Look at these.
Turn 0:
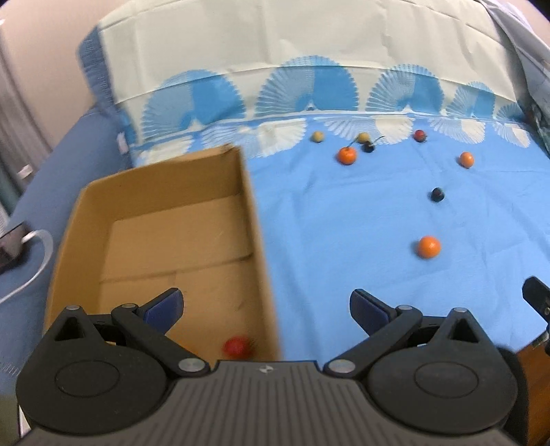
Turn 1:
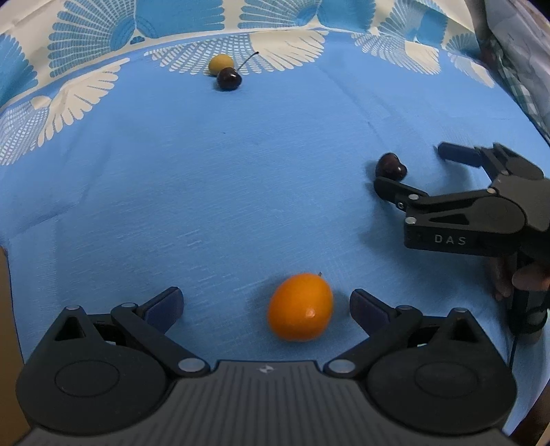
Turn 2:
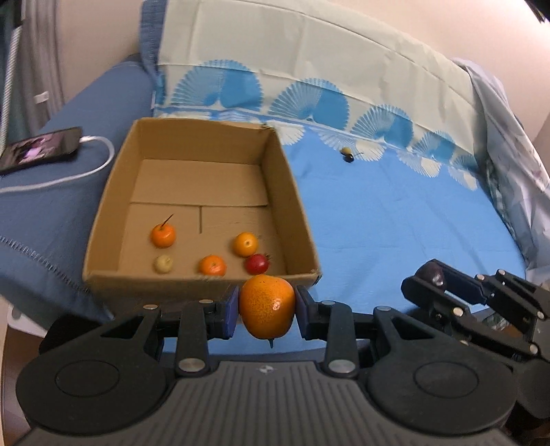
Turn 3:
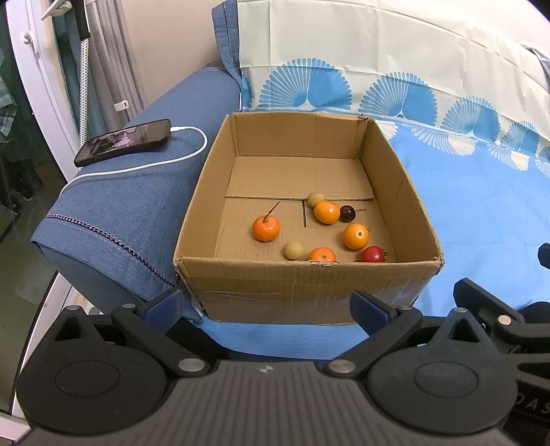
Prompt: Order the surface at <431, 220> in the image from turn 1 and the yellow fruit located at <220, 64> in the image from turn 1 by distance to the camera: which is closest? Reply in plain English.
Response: The surface at <431, 220> in the image from turn 1, by the look of it.

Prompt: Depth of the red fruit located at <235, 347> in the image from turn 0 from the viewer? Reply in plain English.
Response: 26.2 cm.

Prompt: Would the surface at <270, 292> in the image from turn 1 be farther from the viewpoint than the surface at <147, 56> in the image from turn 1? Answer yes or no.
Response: No.

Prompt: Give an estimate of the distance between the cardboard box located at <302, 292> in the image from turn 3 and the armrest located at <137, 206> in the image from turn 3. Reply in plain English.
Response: About 21.4 cm.

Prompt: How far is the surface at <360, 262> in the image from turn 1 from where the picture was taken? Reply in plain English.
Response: About 16.7 cm from the camera.

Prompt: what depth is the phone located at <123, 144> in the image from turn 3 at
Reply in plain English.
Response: The phone located at <123, 144> in the image from turn 3 sits about 31.9 cm away.

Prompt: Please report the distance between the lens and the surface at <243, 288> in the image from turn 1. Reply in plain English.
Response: Somewhere near 15.4 cm.

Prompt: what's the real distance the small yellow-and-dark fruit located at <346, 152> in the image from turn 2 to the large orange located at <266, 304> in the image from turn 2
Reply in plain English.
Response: Roughly 68.9 cm.

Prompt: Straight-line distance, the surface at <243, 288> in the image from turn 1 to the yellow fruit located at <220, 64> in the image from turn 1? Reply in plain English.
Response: Somewhere around 23.6 cm.

